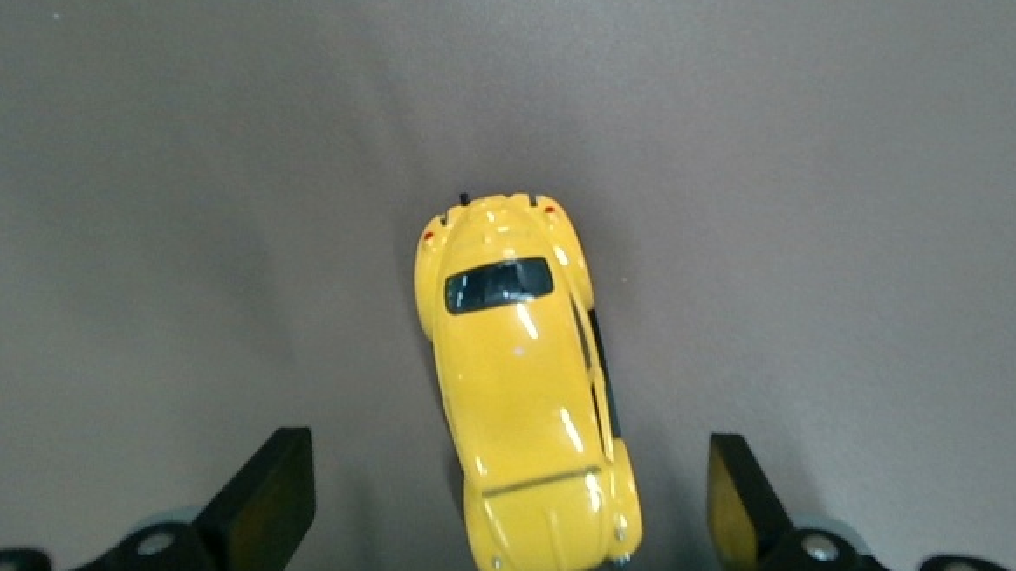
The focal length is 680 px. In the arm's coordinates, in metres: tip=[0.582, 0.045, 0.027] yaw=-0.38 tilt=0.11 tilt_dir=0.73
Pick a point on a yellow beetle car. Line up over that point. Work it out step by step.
Yellow beetle car: pixel (524, 393)
Where the gripper would land: (516, 445)
Error right in the image ≈ 0.002 m
Error up in the image ≈ 0.013 m
Image right, in the arm's axes = (cos(yaw), sin(yaw)) = (cos(-0.38), sin(-0.38)) = (0.929, -0.371)
Image up, in the arm's axes = (-sin(yaw), cos(yaw)) = (0.371, 0.929)
Move = error right × image right + error up × image up = 0.002 × (0.929, -0.371) + 0.013 × (0.371, 0.929) = (0.007, 0.011) m
New position = tip + move = (0.582, 0.045) + (0.007, 0.011) = (0.589, 0.056) m
Length of the move = √(0.007² + 0.011²) = 0.013 m
Lined up already (within 0.02 m)? 0.013 < 0.02, so yes
